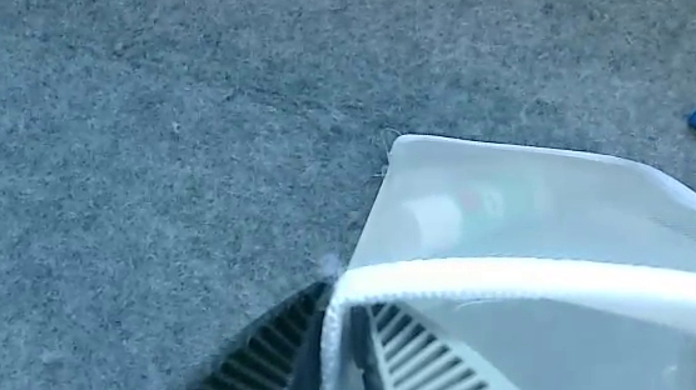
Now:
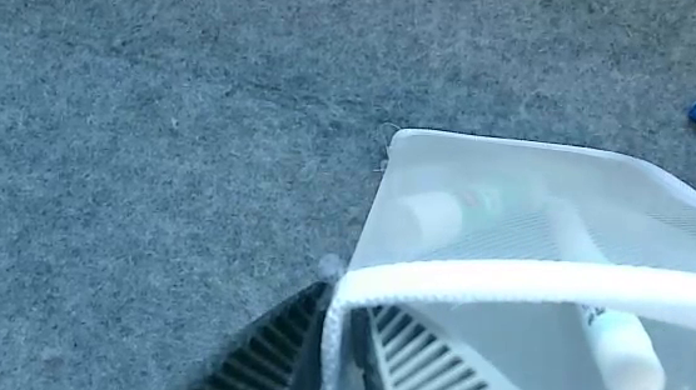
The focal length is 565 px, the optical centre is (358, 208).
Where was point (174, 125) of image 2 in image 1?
[175, 129]
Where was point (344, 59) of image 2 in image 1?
[345, 64]
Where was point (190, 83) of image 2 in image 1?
[192, 87]
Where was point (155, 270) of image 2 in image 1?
[156, 274]
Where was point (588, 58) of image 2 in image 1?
[589, 64]
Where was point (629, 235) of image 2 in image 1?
[628, 242]
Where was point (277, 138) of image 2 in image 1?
[278, 142]
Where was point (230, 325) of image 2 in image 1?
[230, 329]
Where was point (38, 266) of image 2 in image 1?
[38, 269]
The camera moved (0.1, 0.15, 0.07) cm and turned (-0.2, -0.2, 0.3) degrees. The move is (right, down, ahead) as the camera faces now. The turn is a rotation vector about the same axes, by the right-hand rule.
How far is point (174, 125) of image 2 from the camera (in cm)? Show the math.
Same point in image 1: (175, 129)
Lens distortion: small
Without the rotation = (175, 129) rotated by (0.2, 0.2, -0.3) degrees = (177, 128)
Shift in x = 177 - 174 = 3 px, too small to triangulate
Depth ≈ 28.9 cm
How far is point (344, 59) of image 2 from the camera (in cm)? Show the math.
Same point in image 1: (345, 64)
Lens distortion: small
Without the rotation = (345, 64) rotated by (0.2, 0.2, -0.3) degrees = (346, 62)
Shift in y = 62 - 59 = 3 px, too small to triangulate
Depth ≈ 29.3 cm
